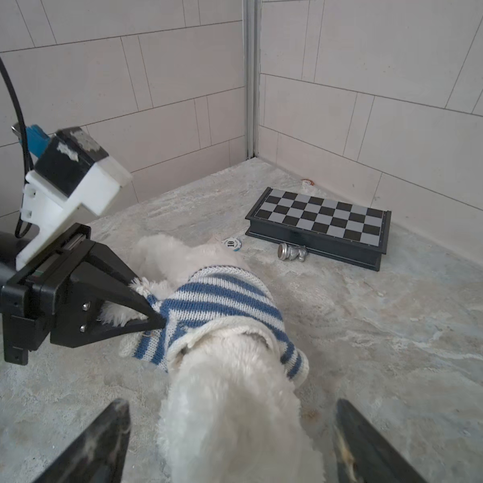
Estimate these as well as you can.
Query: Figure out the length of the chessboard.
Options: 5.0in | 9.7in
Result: 9.7in
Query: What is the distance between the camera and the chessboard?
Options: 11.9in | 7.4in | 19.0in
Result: 19.0in
